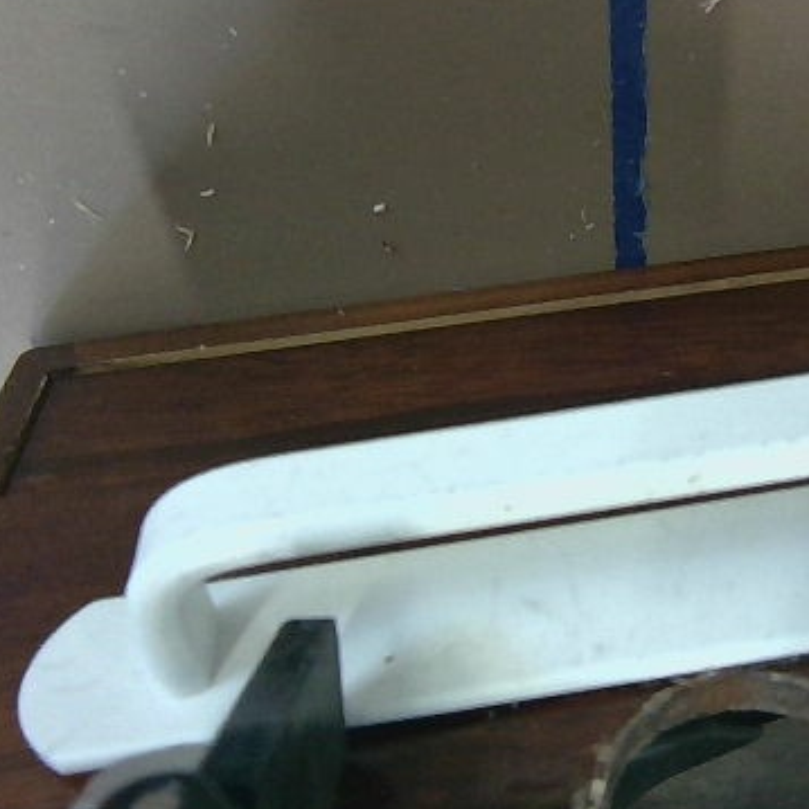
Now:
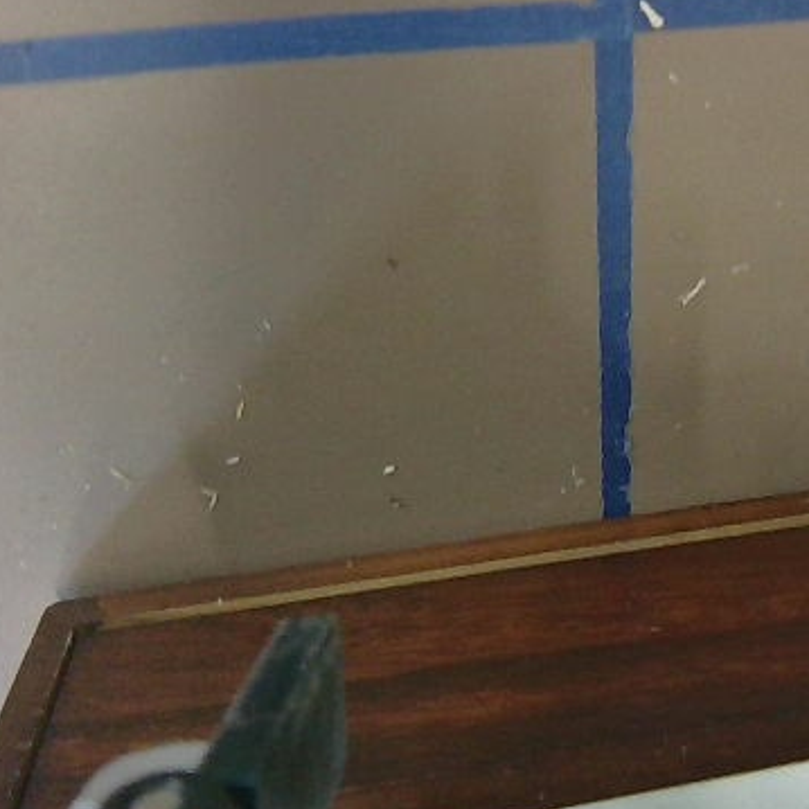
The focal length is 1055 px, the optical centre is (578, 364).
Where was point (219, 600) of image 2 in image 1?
[202, 348]
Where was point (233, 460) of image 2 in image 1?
[207, 193]
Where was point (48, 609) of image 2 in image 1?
[21, 356]
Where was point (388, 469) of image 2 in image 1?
[378, 208]
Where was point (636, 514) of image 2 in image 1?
[652, 264]
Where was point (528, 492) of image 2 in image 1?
[532, 236]
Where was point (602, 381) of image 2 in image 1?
[614, 105]
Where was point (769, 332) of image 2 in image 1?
[803, 48]
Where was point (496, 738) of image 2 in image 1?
hidden
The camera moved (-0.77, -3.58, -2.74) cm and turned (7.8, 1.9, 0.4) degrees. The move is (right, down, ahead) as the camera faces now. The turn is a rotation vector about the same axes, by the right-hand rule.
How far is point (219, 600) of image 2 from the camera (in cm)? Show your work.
Same point in image 1: (202, 348)
Lens distortion: small
Without the rotation = (202, 348) rotated by (-7.8, -1.9, -0.4) degrees = (159, 496)
Parallax in y = 496 - 600 = -104 px
Pixels from centre = 496 - 364 = 132 px
Depth = (focal length * move down - pixels from centre * move ahead) / parallax = (1055 * (-3.58) - 132 * (-2.74)) / (-104) = (-3776.9 - (-361.68)) / (-104) = -3415.22 / (-104) = 32.8 cm
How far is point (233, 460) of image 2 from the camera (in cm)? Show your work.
Same point in image 1: (207, 193)
Lens distortion: small
Without the rotation = (207, 193) rotated by (-7.8, -1.9, -0.4) degrees = (171, 340)
Parallax in y = 340 - 460 = -120 px
Pixels from centre = 340 - 364 = -24 px
Depth = (focal length * move down - pixels from centre * move ahead) / parallax = (1055 * (-3.58) - (-24) * (-2.74)) / (-120) = (-3776.9 - 65.76) / (-120) = -3842.66 / (-120) = 32.0 cm
